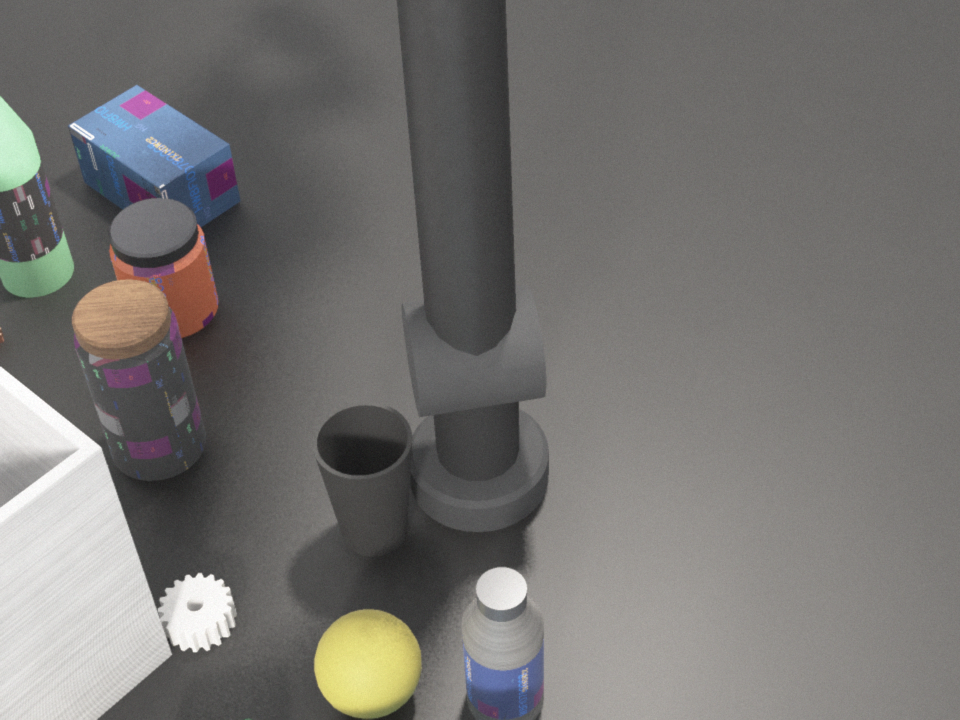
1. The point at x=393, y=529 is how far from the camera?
103.9 cm.
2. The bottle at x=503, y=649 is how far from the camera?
89.7 cm.
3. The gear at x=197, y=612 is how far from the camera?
100.7 cm.
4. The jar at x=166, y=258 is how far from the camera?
114.2 cm.
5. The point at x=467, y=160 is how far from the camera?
85.6 cm.
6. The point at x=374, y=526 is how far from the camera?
102.5 cm.
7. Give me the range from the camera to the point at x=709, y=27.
147.1 cm.
